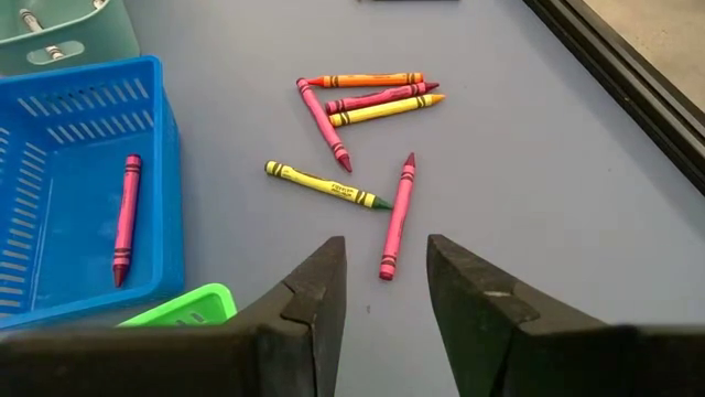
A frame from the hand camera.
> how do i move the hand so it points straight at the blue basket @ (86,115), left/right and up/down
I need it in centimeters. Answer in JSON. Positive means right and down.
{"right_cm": -19.1, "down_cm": -2.4}
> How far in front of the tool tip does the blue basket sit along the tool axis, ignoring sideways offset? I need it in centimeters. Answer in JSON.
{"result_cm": 14.9}
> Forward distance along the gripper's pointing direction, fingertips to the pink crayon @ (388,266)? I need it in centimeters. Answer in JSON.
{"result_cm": 9.1}
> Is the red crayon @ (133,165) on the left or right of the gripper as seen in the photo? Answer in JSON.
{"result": "left"}
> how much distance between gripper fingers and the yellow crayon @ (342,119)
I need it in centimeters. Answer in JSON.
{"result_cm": 17.3}
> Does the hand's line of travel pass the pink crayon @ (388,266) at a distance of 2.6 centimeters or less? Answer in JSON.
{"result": false}
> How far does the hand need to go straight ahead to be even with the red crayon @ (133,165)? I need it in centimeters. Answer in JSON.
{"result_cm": 13.9}
